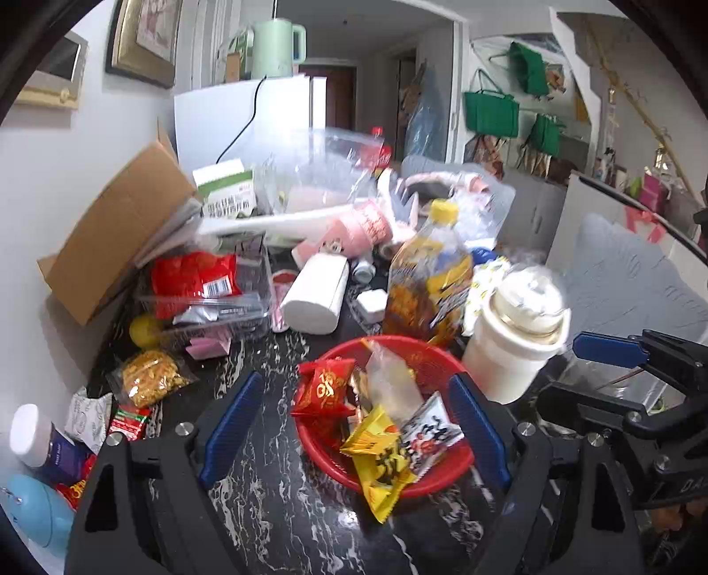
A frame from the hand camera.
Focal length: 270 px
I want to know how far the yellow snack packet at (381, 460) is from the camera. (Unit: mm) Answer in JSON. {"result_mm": 152}
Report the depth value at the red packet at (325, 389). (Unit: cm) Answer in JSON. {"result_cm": 21.3}
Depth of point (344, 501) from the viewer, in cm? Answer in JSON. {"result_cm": 20.2}
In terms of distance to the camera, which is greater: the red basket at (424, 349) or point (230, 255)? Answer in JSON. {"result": "point (230, 255)"}
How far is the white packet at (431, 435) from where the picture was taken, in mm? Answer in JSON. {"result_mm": 202}
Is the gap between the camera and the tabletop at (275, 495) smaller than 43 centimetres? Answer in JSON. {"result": true}
